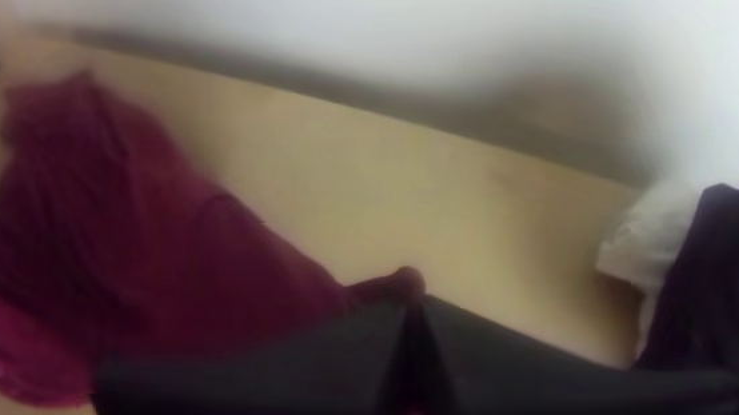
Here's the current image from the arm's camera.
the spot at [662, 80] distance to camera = 44.3 centimeters
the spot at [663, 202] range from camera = 37.1 centimeters
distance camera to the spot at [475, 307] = 38.4 centimeters
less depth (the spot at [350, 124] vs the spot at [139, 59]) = the spot at [350, 124]
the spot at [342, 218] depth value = 43.9 centimeters
